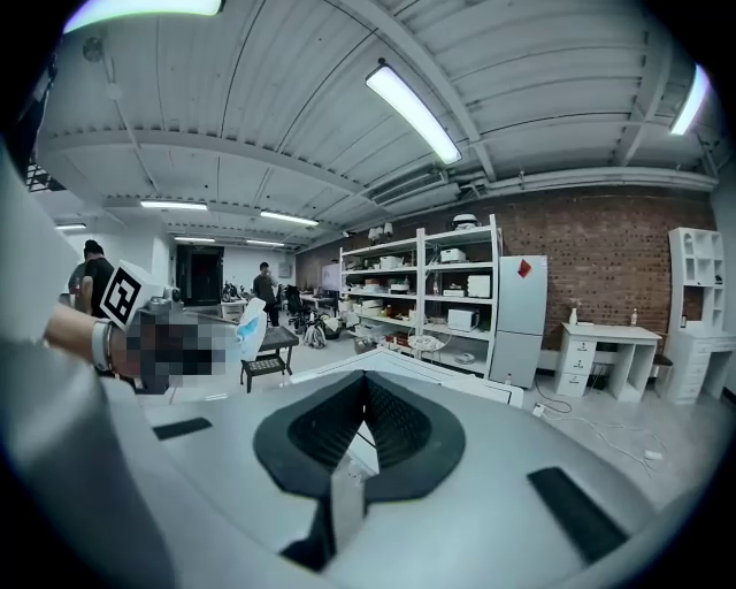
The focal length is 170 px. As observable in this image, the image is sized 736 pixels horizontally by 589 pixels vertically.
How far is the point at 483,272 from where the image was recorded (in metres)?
2.26

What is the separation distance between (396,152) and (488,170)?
4.050ft

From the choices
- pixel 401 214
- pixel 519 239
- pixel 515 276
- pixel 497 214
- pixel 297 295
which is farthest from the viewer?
pixel 297 295

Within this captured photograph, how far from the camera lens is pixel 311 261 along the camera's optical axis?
6310 millimetres

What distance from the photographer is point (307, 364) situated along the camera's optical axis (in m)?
2.45

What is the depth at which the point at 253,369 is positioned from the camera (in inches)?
57.23

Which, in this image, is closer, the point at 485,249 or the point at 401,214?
the point at 485,249

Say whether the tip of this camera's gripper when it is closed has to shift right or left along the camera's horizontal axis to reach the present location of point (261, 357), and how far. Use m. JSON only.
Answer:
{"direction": "left", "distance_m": 1.244}

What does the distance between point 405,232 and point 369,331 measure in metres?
2.05

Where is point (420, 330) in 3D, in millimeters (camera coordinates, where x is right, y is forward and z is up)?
(759, 2408, -601)

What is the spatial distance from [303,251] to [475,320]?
6.13 m

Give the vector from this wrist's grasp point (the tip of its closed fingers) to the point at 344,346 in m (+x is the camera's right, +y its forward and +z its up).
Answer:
(-0.438, 3.104, -1.053)

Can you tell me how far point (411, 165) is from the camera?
210.6 centimetres

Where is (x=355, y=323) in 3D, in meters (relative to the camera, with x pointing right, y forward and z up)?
(-0.276, 4.021, -0.816)

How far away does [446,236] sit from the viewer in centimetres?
214.2

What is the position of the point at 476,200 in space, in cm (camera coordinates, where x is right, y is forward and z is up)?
(172.3, 230.9, 139.8)

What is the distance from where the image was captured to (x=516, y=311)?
1.55 metres

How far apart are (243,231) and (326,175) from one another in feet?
12.90

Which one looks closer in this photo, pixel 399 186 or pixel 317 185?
pixel 399 186

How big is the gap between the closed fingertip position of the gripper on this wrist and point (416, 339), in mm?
2220

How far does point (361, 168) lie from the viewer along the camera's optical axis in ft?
7.42

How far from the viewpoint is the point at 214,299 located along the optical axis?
15.399 feet

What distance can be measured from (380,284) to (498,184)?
262.2cm

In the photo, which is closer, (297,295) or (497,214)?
(497,214)

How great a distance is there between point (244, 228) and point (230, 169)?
3045 millimetres

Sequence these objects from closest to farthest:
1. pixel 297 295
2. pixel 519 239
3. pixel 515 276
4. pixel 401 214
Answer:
1. pixel 515 276
2. pixel 519 239
3. pixel 401 214
4. pixel 297 295

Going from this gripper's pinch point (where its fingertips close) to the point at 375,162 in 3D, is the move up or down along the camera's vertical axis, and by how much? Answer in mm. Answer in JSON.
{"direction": "up", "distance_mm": 1822}
